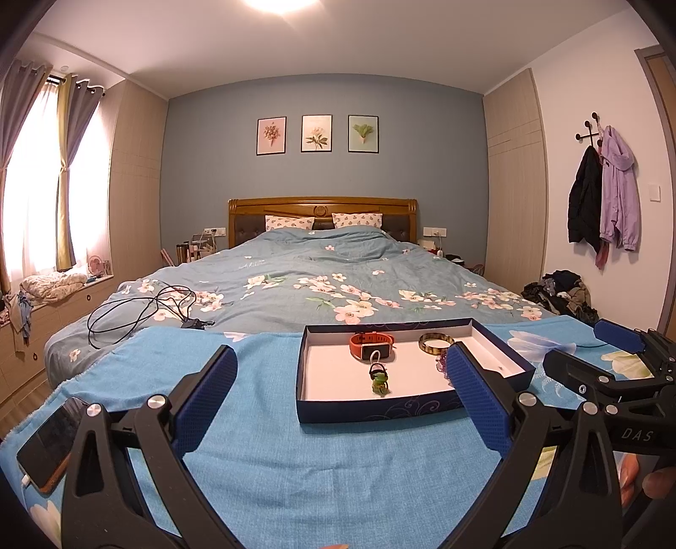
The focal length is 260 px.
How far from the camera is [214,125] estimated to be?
2.192 meters

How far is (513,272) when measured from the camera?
6.685 ft

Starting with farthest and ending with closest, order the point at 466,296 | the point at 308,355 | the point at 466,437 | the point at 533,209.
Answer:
1. the point at 533,209
2. the point at 466,296
3. the point at 308,355
4. the point at 466,437

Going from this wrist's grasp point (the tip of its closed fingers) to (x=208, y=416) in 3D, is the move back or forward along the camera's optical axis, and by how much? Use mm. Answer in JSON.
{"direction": "back", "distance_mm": 56}

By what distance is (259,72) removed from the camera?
1.955m

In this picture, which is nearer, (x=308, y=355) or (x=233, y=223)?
(x=308, y=355)

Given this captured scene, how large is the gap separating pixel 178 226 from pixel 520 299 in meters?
3.007

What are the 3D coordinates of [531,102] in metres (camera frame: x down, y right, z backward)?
(-1.458, 1.635, -1.416)

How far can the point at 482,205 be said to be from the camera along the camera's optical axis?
2429 millimetres

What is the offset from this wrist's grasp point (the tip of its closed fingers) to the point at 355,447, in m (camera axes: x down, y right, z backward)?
(0.129, 0.013, -0.072)

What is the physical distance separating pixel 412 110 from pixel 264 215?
1.817 meters

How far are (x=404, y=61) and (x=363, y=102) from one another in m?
0.619

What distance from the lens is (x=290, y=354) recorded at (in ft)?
1.221

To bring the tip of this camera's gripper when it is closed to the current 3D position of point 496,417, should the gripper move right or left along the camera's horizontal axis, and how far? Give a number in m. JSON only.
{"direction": "right", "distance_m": 0.050}

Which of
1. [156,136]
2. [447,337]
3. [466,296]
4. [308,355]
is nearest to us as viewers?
[308,355]

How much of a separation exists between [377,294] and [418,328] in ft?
1.810

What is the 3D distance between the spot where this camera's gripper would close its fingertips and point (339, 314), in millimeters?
531

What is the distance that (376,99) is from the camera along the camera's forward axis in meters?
2.184

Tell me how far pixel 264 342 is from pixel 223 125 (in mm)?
2679

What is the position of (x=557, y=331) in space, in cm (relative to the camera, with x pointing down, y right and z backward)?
(12.5, 45.7, -39.6)

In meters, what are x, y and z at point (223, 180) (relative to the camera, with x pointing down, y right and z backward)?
(-0.928, -1.195, -2.331)

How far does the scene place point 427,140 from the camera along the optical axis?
7.487 feet

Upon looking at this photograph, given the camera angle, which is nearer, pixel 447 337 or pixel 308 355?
pixel 308 355

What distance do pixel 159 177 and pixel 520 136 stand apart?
12.152 ft

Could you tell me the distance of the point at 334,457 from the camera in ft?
0.625

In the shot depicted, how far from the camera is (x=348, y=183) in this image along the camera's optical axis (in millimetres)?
2373
